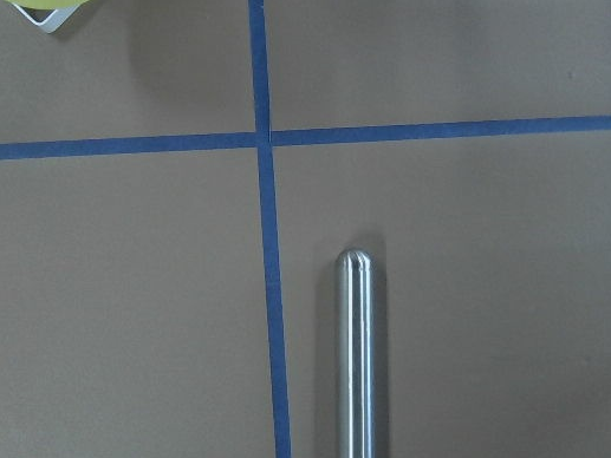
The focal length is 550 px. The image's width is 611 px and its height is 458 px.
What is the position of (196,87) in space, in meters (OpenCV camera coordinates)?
(-0.068, -0.089, 0.348)

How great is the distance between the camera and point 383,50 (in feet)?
1.158

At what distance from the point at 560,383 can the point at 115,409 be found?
0.290 metres

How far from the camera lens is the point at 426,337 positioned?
358 millimetres

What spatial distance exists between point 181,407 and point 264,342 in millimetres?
66

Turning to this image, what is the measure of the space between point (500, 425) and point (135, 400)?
23.8 centimetres

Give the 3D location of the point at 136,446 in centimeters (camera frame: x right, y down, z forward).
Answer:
(-10.7, 13.8, 35.0)

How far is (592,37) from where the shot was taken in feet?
1.179

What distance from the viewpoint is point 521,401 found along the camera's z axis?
0.361m

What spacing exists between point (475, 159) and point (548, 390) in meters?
0.161

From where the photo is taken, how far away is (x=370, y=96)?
35.3cm

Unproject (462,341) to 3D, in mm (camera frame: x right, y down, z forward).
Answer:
(103, 74, 359)

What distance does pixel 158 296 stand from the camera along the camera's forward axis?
1.146 feet

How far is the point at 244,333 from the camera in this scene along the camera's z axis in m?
0.352

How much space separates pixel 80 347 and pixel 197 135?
0.499 ft

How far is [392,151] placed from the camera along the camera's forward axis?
355mm

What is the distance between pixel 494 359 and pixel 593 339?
6.9cm

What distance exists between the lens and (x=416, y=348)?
0.358 m
